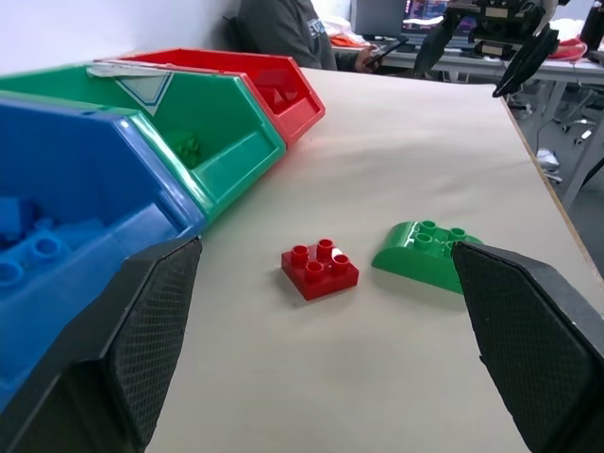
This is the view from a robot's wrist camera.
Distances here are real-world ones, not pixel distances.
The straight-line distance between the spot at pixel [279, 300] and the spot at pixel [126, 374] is 13 cm.
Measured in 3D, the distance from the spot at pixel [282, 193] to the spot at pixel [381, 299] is 13 cm.
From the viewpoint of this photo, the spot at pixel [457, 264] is 10 cm away.
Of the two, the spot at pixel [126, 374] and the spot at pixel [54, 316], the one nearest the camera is the spot at pixel [126, 374].
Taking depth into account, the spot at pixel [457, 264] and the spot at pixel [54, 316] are 13 cm apart.
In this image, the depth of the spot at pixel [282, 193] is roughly 29 cm.
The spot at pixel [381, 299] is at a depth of 19 cm.
